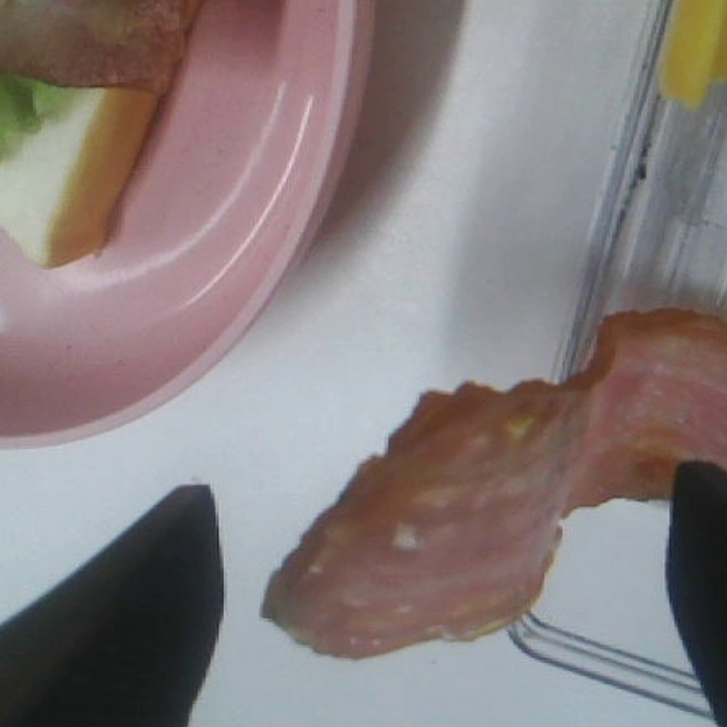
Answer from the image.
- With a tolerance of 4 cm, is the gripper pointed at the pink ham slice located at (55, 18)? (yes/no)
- no
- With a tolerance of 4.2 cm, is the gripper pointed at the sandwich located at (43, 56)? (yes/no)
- no
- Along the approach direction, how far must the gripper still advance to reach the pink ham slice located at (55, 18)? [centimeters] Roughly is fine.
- 6 cm
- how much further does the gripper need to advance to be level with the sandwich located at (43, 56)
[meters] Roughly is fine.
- 0.06 m
